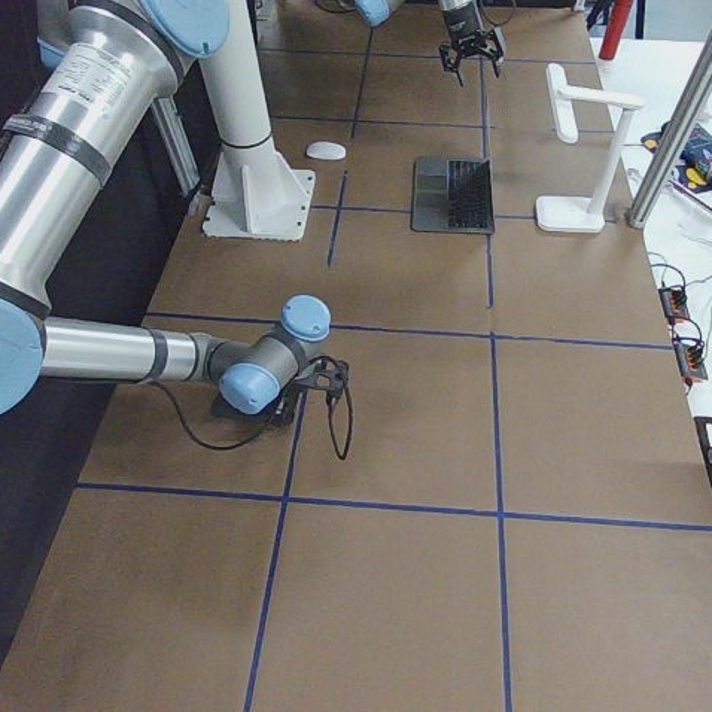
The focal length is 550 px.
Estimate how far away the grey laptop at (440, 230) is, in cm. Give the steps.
Opposite edges: (413, 230), (468, 231)
Actual span ≈ 14.5 cm
Span in pixels = √((468 - 413)² + (231 - 230)²) = 55 px
Depth = focal length × actual span / span in pixels = 550 × 14.5 / 55 = 145.0 cm
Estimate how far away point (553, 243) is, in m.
1.407
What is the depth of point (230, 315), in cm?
127.1
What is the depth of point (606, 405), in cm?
113.8
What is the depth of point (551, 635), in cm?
89.3
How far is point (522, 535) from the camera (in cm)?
98.4
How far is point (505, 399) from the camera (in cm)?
114.6
